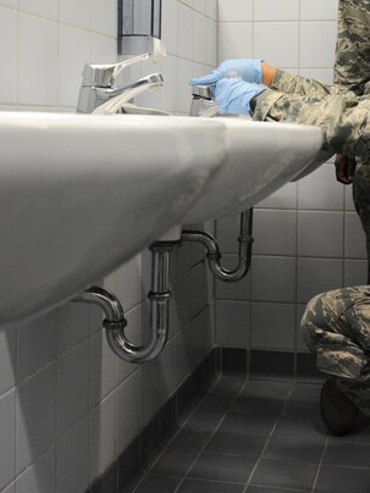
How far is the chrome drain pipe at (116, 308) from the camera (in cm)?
154.6
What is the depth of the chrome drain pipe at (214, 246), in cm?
239.8
